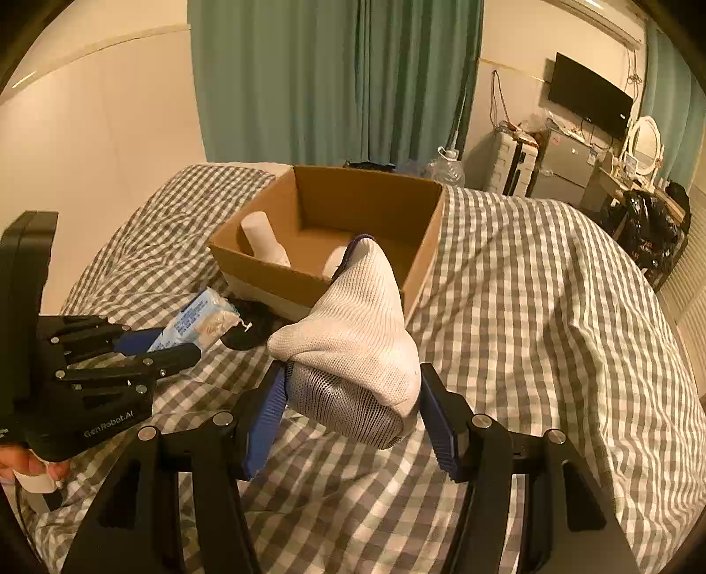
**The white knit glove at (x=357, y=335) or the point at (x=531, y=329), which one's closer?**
The white knit glove at (x=357, y=335).

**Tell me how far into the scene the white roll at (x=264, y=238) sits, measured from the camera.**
About 300 mm.

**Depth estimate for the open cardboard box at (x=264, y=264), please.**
About 237 mm.

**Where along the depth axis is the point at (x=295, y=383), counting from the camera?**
About 105 mm.

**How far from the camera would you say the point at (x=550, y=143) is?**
About 1168 mm.

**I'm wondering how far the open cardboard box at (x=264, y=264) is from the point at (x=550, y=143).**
About 1879 mm.

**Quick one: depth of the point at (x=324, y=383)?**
About 101 mm.

